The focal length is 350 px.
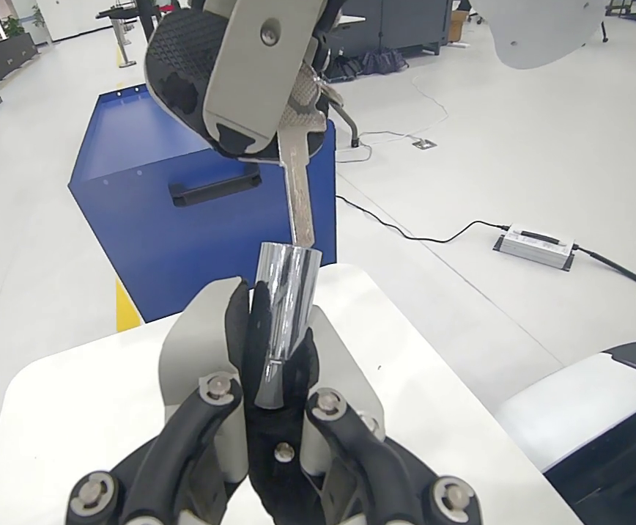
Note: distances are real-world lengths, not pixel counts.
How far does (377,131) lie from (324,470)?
302.3cm

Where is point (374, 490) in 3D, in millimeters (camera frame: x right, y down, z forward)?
(12, 45, 65)

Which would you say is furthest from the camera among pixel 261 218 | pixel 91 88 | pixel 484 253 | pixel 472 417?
pixel 91 88

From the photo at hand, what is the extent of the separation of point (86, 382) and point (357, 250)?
139.7 cm

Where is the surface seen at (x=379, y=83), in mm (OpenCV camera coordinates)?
(605, -1788, 3866)

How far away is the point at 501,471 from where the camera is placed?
1.151 ft

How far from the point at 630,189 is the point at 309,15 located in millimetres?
2561

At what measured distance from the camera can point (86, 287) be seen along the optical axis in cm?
154.9

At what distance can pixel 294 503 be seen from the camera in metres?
0.099

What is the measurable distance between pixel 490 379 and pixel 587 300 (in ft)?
1.868

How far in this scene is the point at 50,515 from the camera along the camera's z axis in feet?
0.913

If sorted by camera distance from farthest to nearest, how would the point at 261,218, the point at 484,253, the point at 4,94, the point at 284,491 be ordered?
the point at 4,94
the point at 484,253
the point at 261,218
the point at 284,491

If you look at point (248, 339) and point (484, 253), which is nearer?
point (248, 339)

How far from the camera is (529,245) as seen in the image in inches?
62.02

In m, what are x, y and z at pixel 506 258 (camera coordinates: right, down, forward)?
(0.812, -0.014, 1.620)

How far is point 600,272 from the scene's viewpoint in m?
1.515

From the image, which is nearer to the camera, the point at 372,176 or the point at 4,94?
the point at 372,176

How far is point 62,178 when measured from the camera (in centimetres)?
253.5

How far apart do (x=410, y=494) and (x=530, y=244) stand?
174.4 cm

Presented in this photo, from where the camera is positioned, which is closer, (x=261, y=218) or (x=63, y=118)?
(x=261, y=218)

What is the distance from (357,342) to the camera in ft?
1.632

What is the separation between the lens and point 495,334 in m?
1.292

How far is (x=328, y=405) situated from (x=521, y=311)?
1503 mm
